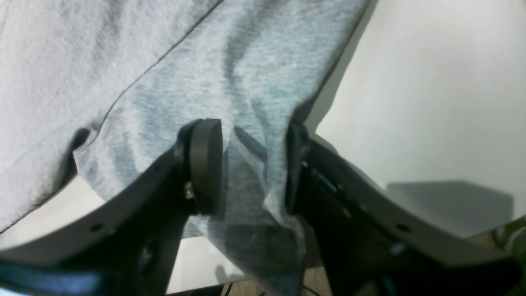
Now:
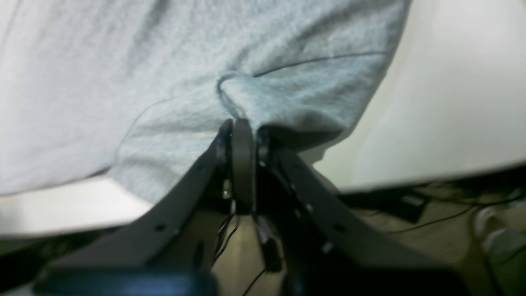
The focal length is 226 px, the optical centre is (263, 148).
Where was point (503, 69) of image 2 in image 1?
[407, 110]
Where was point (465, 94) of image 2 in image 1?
[370, 146]
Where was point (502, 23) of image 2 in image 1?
[394, 54]
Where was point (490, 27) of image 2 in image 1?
[380, 62]
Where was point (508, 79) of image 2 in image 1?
[416, 121]
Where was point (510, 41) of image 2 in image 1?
[408, 75]
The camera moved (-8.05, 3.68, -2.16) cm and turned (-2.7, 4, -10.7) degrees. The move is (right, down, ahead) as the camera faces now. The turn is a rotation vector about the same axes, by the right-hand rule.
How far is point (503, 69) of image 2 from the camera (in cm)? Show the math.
Same point in image 1: (407, 110)
Lens distortion: small
Corrected for the turn = (407, 110) rotated by (2.7, -4, 10.7) degrees = (392, 126)
Disparity in x = 392 - 503 = -111 px
Pixels from centre = 392 - 263 = 129 px
Depth = (focal length × move right - pixels from centre × move ahead) / disparity = (226 × (-8.05) - 129 × (-2.16)) / (-111) = (-1819.3 - (-278.64)) / (-111) = -1540.66 / (-111) = 13.9 cm
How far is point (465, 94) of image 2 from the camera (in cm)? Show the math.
Same point in image 1: (370, 146)
Lens distortion: small
Corrected for the turn = (370, 146) rotated by (2.7, -4, 10.7) degrees = (351, 153)
Disparity in x = 351 - 465 = -114 px
Pixels from centre = 351 - 263 = 88 px
Depth = (focal length × move right - pixels from centre × move ahead) / disparity = (226 × (-8.05) - 88 × (-2.16)) / (-114) = (-1819.3 - (-190.08)) / (-114) = -1629.22 / (-114) = 14.3 cm
